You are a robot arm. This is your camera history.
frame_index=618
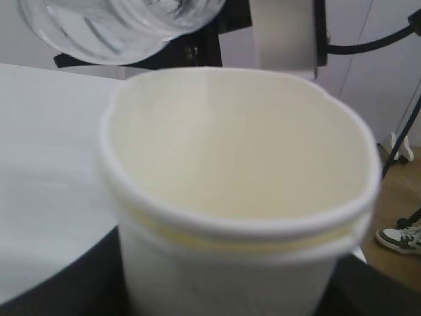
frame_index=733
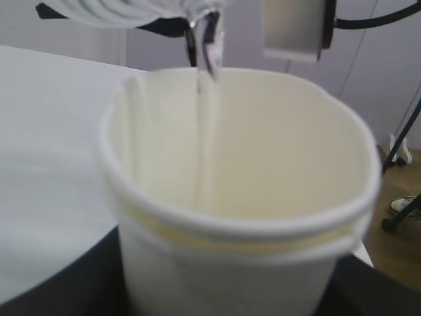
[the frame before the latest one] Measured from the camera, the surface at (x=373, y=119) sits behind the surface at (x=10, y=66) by 4.8 feet.
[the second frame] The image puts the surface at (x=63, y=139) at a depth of 1.0 feet.
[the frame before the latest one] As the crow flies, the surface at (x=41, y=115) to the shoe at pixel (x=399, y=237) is 4.6 feet.
